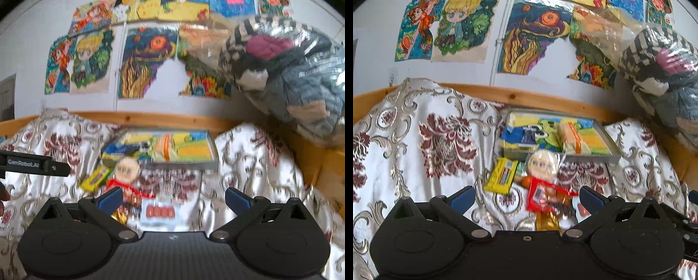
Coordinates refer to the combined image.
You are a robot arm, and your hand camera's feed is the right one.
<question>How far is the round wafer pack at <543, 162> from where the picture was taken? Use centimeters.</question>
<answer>37.0cm</answer>
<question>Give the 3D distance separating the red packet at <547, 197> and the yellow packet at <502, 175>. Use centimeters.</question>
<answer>11.2cm</answer>
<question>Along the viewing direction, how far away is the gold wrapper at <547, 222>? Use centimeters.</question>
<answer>29.0cm</answer>
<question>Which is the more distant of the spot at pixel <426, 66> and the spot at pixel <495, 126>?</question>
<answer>the spot at pixel <426, 66></answer>
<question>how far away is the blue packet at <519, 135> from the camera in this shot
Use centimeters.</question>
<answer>50.5cm</answer>
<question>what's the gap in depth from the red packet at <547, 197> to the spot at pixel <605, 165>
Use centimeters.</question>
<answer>12.4cm</answer>
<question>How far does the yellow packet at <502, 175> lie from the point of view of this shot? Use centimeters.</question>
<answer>35.7cm</answer>
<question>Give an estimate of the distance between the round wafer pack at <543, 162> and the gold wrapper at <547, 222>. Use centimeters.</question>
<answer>13.7cm</answer>
